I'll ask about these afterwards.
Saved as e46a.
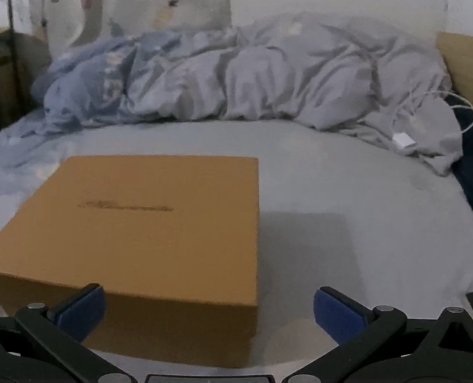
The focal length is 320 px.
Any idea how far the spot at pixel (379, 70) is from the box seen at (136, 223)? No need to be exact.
40 inches
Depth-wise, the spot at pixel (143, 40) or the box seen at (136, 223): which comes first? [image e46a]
The box seen at (136, 223)
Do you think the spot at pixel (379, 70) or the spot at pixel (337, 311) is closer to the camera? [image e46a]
The spot at pixel (337, 311)
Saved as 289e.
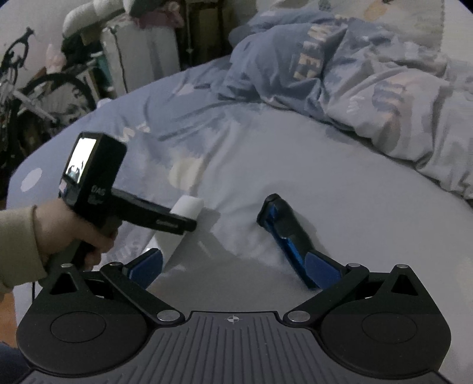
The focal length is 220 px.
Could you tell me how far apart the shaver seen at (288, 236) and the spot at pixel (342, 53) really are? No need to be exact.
22 inches
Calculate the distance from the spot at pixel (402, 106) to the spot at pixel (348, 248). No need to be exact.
14 inches
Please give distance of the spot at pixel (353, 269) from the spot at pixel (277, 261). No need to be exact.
9 inches
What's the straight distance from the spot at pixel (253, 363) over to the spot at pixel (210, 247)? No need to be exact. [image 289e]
11 inches
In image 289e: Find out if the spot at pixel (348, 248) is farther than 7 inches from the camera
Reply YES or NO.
YES
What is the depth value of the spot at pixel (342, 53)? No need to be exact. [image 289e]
19 inches
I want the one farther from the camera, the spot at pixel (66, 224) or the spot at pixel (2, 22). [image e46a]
The spot at pixel (2, 22)
